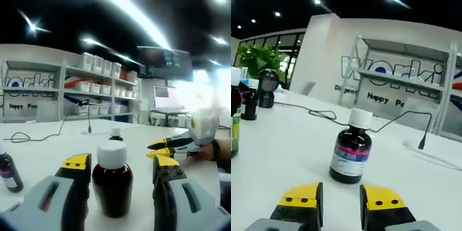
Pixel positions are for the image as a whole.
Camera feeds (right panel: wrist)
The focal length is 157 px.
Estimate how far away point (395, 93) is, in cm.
257.4
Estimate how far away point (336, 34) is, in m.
3.108
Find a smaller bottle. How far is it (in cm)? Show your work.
Pixel: (350, 152)
Edges: (335, 142), (370, 150)
Span in pixels = sqrt((370 - 335)^2 + (150 - 142)^2) = 36 px
Actual span ≈ 4.6 cm
Distance = focal length * actual span / span in pixels = 157 * 4.6 / 36 = 20.1 cm
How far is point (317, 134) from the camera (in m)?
0.390
